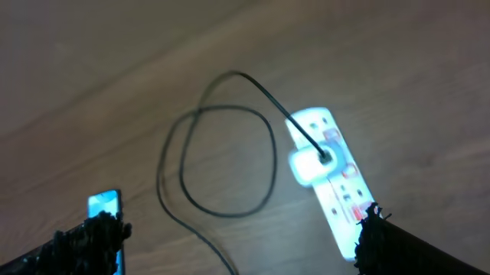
Q: how far the strip at pixel (329, 179) from gripper fingers
(in cm)
A: 27.1 cm.
